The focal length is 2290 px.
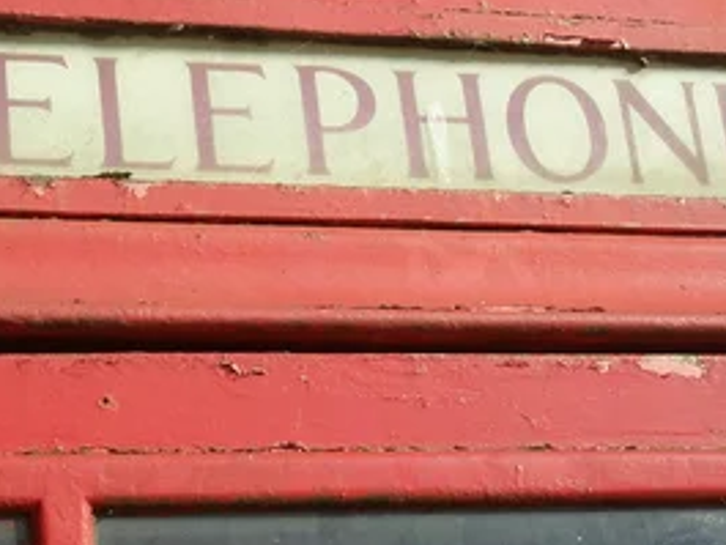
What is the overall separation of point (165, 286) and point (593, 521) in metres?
0.53

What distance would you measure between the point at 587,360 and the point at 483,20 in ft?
1.46

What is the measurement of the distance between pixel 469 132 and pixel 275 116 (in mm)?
239

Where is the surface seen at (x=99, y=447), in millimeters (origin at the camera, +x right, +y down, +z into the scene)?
(-265, 177, 2312)

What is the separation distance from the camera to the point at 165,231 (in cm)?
246

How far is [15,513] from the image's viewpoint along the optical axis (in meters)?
2.27

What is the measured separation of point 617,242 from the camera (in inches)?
105

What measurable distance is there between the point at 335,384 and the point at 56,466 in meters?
0.33

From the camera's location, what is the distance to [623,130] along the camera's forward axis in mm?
2757

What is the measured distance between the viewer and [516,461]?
97.1 inches

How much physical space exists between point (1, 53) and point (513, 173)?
61cm

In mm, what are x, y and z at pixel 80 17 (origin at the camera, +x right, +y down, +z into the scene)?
(-315, -285, 2547)

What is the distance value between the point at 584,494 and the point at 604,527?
0.05 metres

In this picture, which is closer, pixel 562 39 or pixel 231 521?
pixel 231 521

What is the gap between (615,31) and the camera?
9.20 ft

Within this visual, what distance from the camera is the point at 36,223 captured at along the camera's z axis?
2.42 metres

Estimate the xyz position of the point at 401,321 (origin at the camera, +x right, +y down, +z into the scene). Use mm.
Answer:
(41, 53, 2479)

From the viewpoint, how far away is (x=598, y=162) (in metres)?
2.72

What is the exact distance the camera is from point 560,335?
101 inches
